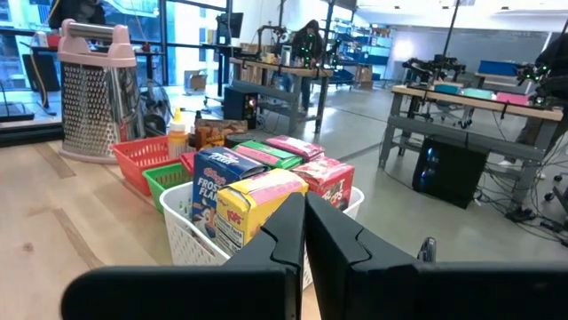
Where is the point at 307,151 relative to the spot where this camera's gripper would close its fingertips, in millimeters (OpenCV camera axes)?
(17, -29, 219)

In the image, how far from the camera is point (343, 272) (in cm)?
6.2

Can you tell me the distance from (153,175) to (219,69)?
3544 millimetres

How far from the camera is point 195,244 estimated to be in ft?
0.82

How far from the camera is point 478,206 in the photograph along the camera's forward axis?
1930mm

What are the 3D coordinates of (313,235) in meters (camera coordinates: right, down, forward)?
(0.009, 0.023, 0.087)

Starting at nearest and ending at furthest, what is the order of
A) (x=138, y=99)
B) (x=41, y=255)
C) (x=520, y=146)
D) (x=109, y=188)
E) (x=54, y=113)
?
1. (x=41, y=255)
2. (x=109, y=188)
3. (x=138, y=99)
4. (x=520, y=146)
5. (x=54, y=113)

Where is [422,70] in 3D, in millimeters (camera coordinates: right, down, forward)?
(872, -566, 1800)

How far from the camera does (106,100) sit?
0.53 m

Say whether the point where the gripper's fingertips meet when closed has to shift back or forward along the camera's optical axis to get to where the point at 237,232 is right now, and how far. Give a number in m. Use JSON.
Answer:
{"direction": "forward", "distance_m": 0.114}

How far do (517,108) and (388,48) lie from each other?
9.010ft

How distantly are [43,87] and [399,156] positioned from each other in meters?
3.86

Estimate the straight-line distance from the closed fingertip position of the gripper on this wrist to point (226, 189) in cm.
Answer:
13.2

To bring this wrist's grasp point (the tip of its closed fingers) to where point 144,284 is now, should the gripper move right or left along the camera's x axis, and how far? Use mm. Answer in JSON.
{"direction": "left", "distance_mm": 27}

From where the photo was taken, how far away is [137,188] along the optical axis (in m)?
0.46

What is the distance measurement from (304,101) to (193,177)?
8.595 ft

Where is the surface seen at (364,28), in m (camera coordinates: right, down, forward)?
(1.062, -1.732, 3.765)

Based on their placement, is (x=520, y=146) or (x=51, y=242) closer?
(x=51, y=242)

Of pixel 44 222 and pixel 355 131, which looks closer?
pixel 44 222

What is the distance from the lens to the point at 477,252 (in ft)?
4.76

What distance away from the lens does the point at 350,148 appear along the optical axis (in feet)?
8.48

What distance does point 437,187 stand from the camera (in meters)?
1.98

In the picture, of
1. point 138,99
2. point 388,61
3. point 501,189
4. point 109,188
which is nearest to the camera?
point 109,188

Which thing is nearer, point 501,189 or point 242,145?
point 242,145

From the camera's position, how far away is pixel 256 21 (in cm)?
318.4

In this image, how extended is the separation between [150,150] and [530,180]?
2203mm

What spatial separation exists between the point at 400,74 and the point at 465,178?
7.712ft
